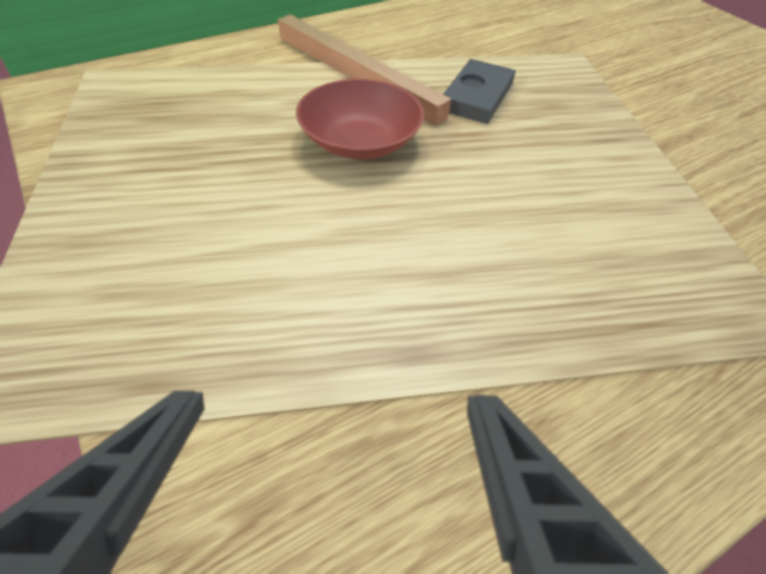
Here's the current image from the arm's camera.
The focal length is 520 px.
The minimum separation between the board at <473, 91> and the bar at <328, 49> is 0.4 centimeters.
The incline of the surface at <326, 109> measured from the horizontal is 47 deg.
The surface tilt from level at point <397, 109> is 50 deg.
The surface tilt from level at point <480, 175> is 0 deg.
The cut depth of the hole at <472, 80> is 0.5 centimeters.
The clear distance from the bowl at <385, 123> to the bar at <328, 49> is 1.7 centimeters.
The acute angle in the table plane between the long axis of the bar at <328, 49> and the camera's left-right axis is 45 deg.
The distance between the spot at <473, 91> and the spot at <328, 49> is 16.6 centimeters.
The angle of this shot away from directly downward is 40 deg.
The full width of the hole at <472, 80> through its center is 2.6 centimeters.
